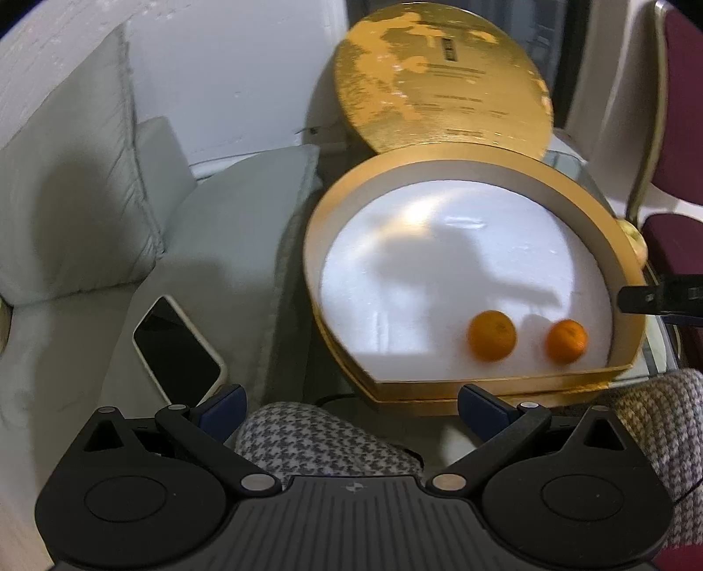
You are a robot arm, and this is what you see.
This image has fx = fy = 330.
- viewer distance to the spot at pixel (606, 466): 53 millimeters
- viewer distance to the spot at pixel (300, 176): 454 millimeters
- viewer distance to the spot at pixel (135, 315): 386 millimeters
